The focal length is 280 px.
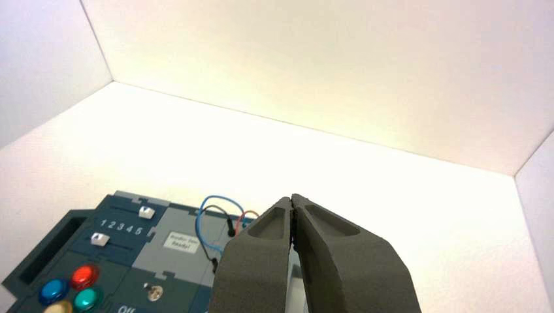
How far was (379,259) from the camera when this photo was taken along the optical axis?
0.244ft

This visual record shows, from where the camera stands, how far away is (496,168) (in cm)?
57.3

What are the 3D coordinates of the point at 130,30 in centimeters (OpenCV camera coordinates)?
(-37.6, -33.7, 72.6)

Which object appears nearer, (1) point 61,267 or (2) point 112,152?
(1) point 61,267

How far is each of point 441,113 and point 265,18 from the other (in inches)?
15.69

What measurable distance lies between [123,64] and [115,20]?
131 millimetres

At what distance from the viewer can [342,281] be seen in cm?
7.0

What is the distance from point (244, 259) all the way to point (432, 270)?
0.472 m

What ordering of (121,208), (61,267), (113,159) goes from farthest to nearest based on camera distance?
1. (113,159)
2. (121,208)
3. (61,267)

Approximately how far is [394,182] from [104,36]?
0.853m

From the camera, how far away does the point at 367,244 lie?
83mm

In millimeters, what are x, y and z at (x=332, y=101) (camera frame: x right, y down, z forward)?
(134, -128, 622)

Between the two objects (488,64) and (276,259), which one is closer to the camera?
(276,259)

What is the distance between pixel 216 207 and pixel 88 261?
0.203 m

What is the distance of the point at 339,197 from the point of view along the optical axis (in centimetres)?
54.5

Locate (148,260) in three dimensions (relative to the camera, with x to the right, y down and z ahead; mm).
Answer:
(-167, 138, 371)

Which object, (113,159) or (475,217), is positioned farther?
(113,159)

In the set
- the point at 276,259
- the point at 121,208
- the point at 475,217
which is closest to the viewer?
the point at 276,259

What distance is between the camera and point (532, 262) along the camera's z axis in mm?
444

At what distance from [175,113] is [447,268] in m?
0.696

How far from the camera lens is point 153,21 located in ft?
2.221

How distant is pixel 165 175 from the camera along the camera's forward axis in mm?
593

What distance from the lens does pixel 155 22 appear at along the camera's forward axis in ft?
2.220
